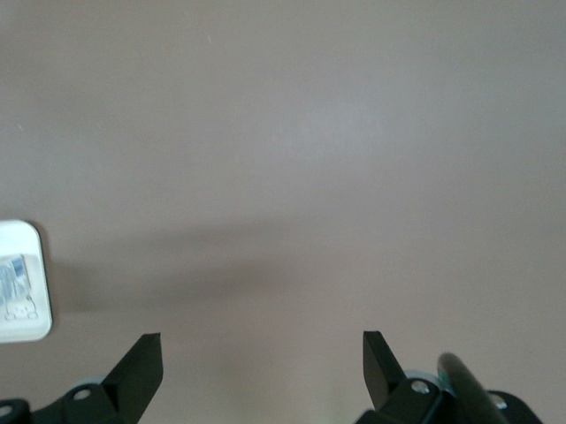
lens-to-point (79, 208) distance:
0.603 metres
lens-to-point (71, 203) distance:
0.601 metres
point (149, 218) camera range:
0.604 metres
